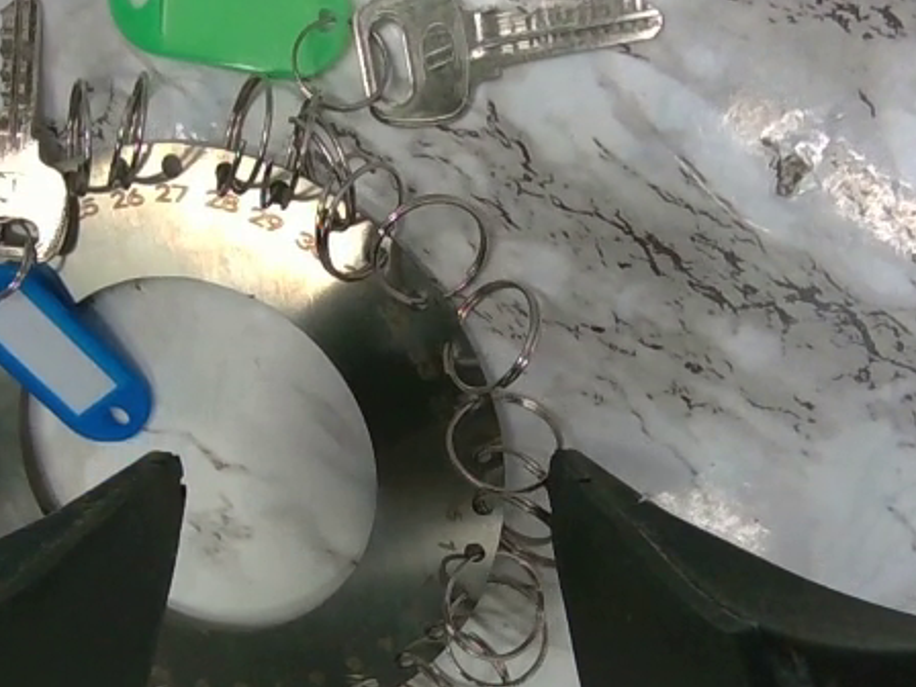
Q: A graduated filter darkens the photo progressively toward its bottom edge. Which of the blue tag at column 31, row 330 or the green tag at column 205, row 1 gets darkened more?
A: the blue tag
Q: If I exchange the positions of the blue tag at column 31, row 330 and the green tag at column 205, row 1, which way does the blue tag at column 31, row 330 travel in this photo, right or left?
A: right
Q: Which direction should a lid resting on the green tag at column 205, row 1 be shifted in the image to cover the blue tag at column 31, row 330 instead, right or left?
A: left
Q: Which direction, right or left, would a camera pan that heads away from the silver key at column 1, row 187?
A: right
